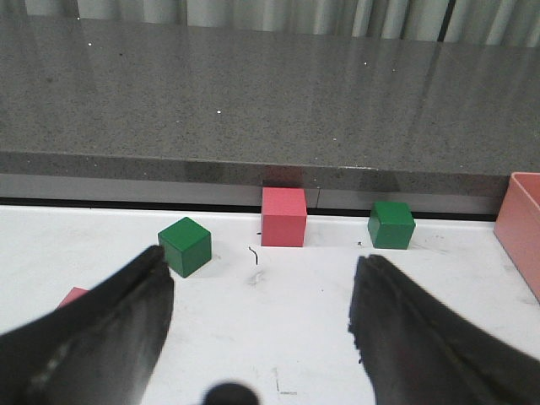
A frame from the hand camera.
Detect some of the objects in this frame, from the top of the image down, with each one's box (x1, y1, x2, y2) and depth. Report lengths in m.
- red box: [494, 172, 540, 301], 0.571 m
- red block: [262, 187, 307, 247], 0.553 m
- green cube: [368, 202, 415, 249], 0.566 m
- green cube: [158, 217, 212, 278], 0.508 m
- red block: [58, 287, 88, 308], 0.433 m

